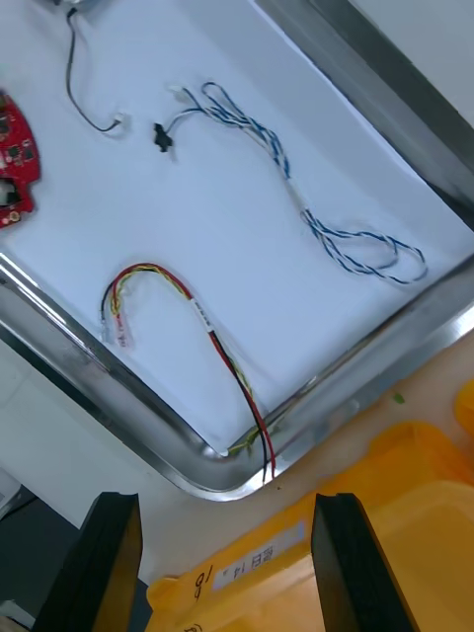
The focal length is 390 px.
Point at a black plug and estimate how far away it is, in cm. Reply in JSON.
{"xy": [162, 139], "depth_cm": 21.8}
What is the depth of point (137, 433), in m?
0.26
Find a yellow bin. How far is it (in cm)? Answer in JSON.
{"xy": [419, 497], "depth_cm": 19.4}
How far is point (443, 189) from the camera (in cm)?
19.8
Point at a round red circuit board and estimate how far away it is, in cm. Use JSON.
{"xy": [19, 154], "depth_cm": 23.3}
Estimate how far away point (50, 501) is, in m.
0.34
